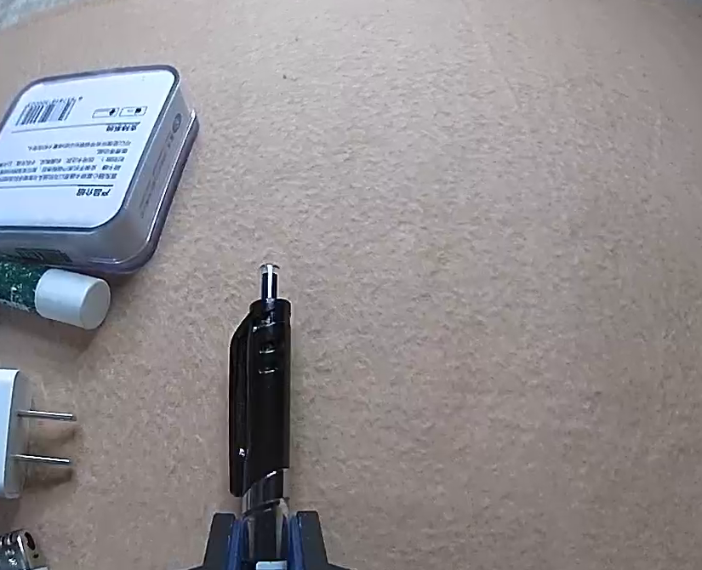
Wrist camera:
- What is the distance between the point at [349, 59] and the point at [448, 265], measured point to point (centimeters)? Reply in plain English.
- About 9.5 cm, straight-line.
- What's the z-distance of the point at [82, 174] from the camera (centimeters)? Reply in plain English.
- It's about 14.0 cm away.
- Is the camera closer to the point at [595, 140] than to the point at [523, 496]? (yes/no)
- No.
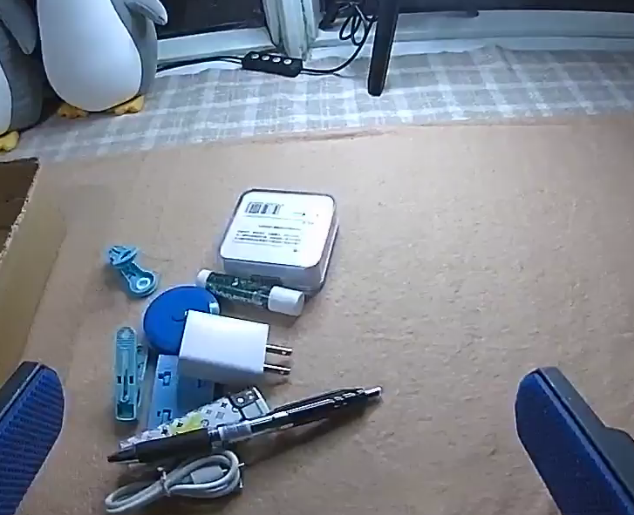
- What is the distance between the point at [116, 378] and the point at [225, 421], measured point to point (centimeters)? Reply in plain English.
- About 7.1 cm, straight-line.
- What's the z-distance of the point at [395, 431] from the camera (centimeters)? Reply in plain English.
- It's about 27.5 cm away.
- Is the camera closer to the point at [225, 421] than to the point at [569, 97]? (yes/no)
- Yes.
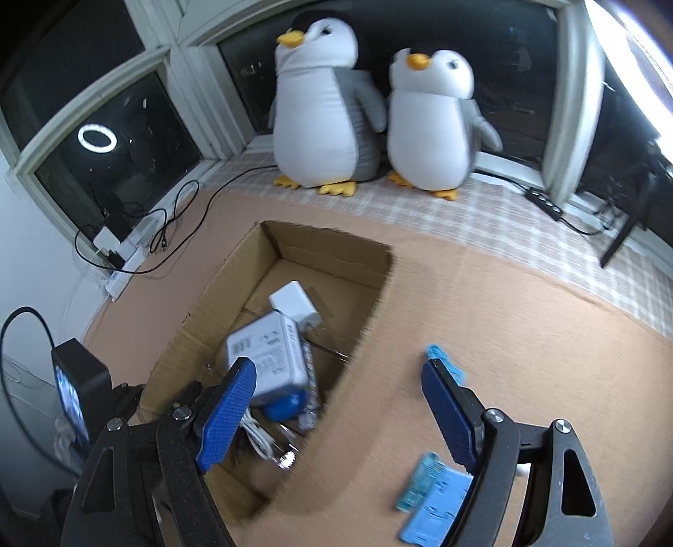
- What is the distance between the point at [179, 332] and the point at [274, 274], measured point to point (centimeters)? Reply in plain English.
- About 13.3 cm, straight-line.
- What's the z-distance of the point at [462, 91] from the camera (centimeters)? Reply in plain English.
- It's about 20.3 cm away.
- Is the camera closer to the point at [271, 479] than to the point at [179, 332]? (yes/no)
- Yes.
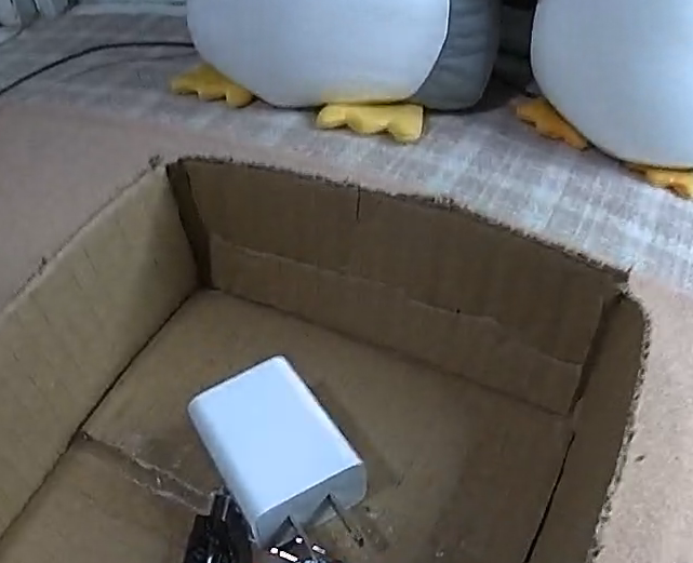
- What is the distance between the point at [402, 517] and the point at [161, 407], measured point to point (centimeters)? Reply in plain English.
- About 9.1 cm, straight-line.
- What's the z-distance of the point at [402, 517] from the camera (centimeters)? Reply in plain English.
- It's about 18.9 cm away.
- Is the camera closer to the point at [161, 407] than to the point at [520, 216]? (yes/no)
- Yes.
